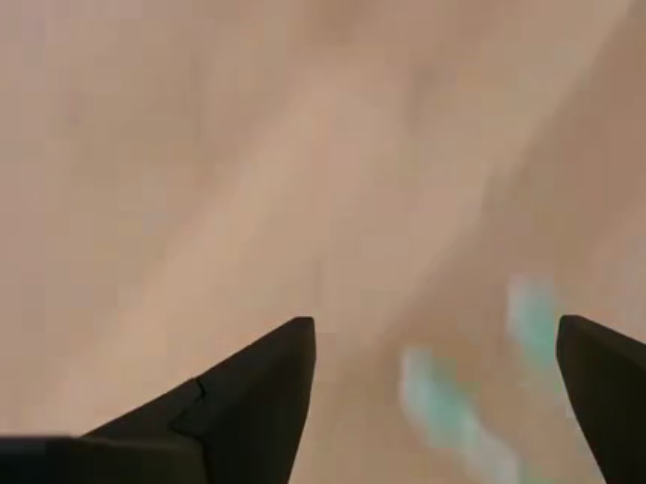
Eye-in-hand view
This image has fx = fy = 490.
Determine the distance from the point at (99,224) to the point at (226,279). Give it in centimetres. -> Just about 5.9 centimetres.
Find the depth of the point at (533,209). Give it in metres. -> I'd estimate 0.206 metres.
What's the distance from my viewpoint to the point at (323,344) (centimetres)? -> I'd estimate 20.4 centimetres.
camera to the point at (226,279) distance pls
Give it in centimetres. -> Roughly 21.2 centimetres from the viewpoint.
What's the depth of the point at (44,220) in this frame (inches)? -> It's 8.7 inches away.
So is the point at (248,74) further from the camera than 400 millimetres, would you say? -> No.
